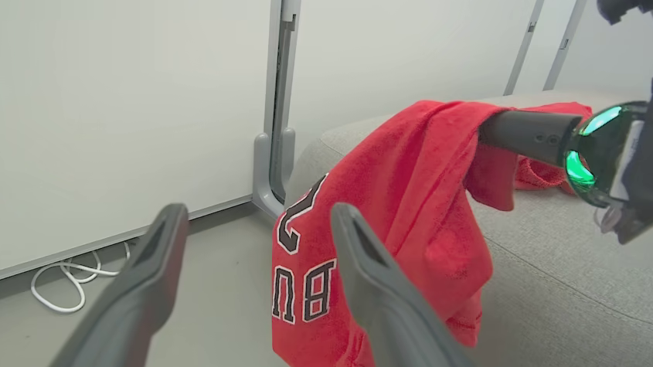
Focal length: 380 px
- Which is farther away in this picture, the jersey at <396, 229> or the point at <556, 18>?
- the point at <556, 18>
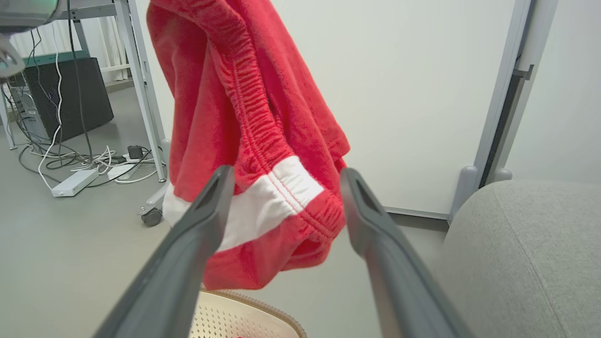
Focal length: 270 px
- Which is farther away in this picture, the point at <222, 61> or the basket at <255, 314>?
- the basket at <255, 314>
